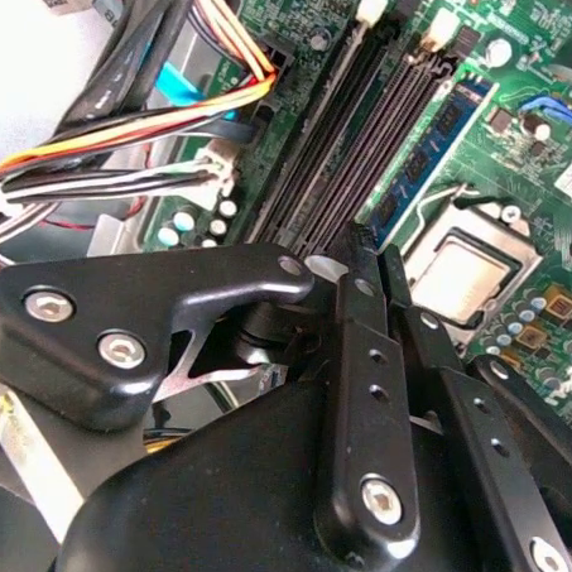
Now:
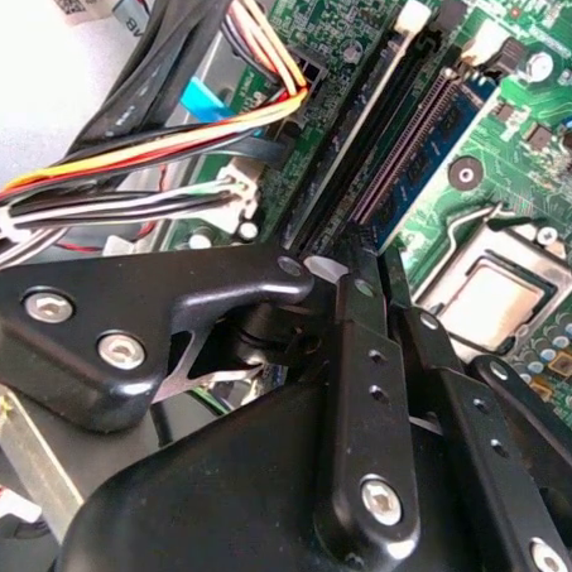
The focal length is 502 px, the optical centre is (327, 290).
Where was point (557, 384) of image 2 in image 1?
[527, 357]
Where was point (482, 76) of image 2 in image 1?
[442, 62]
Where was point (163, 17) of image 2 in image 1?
[132, 9]
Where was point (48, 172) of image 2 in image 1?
[37, 151]
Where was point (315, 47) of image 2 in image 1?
[286, 35]
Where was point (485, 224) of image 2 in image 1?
[452, 202]
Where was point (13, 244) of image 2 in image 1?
[7, 218]
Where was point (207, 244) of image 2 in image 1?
[190, 223]
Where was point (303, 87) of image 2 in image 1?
[271, 73]
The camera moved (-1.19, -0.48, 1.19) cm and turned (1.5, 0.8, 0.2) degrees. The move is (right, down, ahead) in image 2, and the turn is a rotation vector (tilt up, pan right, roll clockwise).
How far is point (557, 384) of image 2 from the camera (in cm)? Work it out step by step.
Match in image 1: (527, 357)
Lens distortion: small
Corrected for the turn = (527, 357) rotated by (-1.5, -0.8, -0.2) degrees = (520, 369)
Shift in x = 520 − 557 = -37 px
Pixels from centre = 520 − 327 = 193 px
Depth = (focal length × move right − pixels from centre × move ahead) ÷ shift = (502 × (-1.19) − 193 × 1.19) ÷ (-37) = (-597.38 − 229.67) ÷ (-37) = -827.05 ÷ (-37) = 22.4 cm
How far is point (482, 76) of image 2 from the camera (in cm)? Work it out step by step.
Match in image 1: (442, 62)
Lens distortion: small
Corrected for the turn = (442, 62) rotated by (-1.5, -0.8, -0.2) degrees = (433, 78)
Shift in x = 433 − 482 = -49 px
Pixels from centre = 433 − 327 = 106 px
Depth = (focal length × move right − pixels from centre × move ahead) ÷ shift = (502 × (-1.19) − 106 × 1.19) ÷ (-49) = (-597.38 − 126.14) ÷ (-49) = -723.52 ÷ (-49) = 14.8 cm
